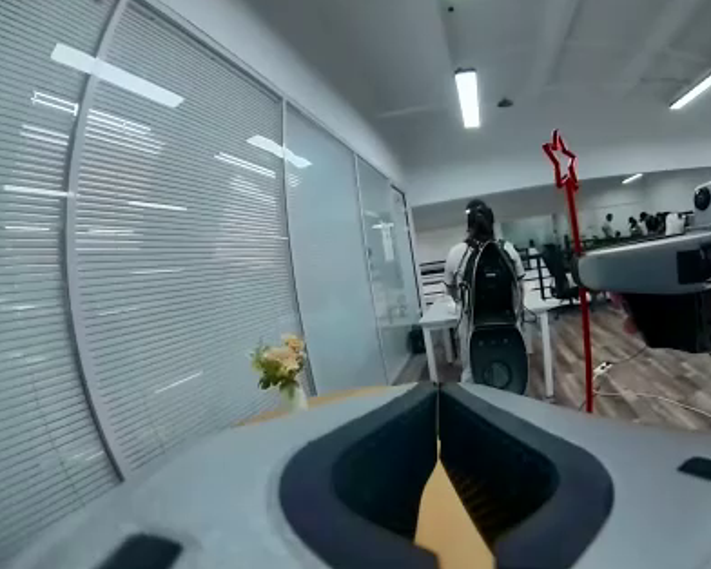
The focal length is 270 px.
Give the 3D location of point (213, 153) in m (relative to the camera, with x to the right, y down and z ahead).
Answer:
(-0.658, -0.554, 1.134)

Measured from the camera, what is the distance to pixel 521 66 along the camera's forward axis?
210.3 cm

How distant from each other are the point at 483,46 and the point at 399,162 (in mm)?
2031

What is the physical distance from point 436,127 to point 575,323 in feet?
10.900

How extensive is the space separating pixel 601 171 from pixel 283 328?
431.2 cm

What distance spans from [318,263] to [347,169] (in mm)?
996

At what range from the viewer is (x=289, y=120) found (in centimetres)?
161.5

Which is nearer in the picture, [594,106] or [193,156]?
[193,156]

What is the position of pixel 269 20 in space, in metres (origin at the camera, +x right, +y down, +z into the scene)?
(-0.671, -1.618, 1.327)

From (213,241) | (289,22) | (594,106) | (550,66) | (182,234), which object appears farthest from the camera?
(594,106)

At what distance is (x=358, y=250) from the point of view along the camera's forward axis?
7.877 ft

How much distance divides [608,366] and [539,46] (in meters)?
3.288

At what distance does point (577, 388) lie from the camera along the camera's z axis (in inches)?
62.86

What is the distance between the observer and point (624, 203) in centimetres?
297.1

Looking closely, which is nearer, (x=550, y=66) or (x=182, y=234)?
(x=182, y=234)

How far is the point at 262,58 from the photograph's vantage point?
133.4 centimetres

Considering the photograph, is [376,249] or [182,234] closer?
[182,234]

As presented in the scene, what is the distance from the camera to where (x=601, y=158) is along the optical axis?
8.414ft

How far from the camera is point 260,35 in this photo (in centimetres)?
128.7

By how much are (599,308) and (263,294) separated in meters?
3.979

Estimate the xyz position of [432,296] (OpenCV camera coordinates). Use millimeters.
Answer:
(1276, 216, 4486)

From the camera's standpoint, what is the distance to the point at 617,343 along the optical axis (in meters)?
1.890

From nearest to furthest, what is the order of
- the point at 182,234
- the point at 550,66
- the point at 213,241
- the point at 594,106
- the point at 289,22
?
the point at 182,234 → the point at 213,241 → the point at 289,22 → the point at 550,66 → the point at 594,106
